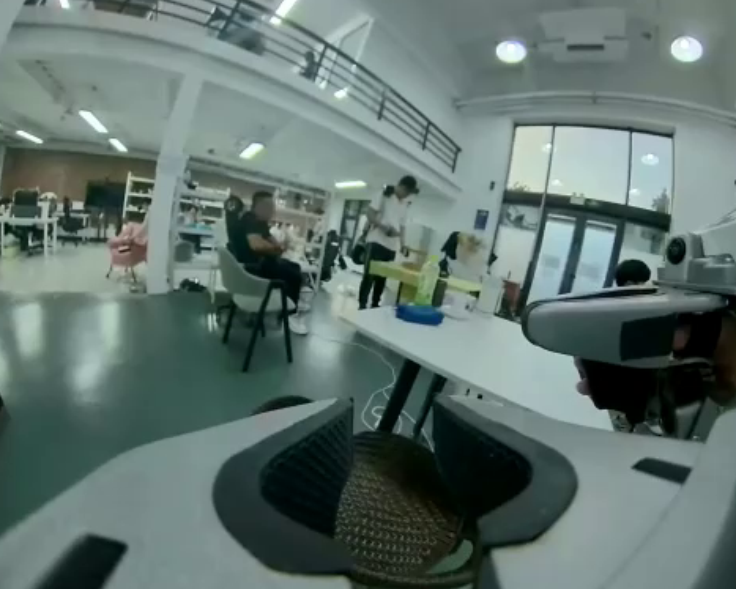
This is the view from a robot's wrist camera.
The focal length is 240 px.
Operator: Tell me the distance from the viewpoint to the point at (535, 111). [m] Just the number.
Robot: 3.52
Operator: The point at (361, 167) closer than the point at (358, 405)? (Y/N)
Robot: N
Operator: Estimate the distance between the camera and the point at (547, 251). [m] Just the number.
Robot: 4.20
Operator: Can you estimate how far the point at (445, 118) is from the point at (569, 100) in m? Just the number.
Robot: 2.76
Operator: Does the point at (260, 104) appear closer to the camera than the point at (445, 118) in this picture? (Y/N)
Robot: Y
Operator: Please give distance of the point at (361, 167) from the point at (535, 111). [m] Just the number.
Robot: 3.98
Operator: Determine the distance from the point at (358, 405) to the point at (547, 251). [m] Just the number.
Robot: 5.00
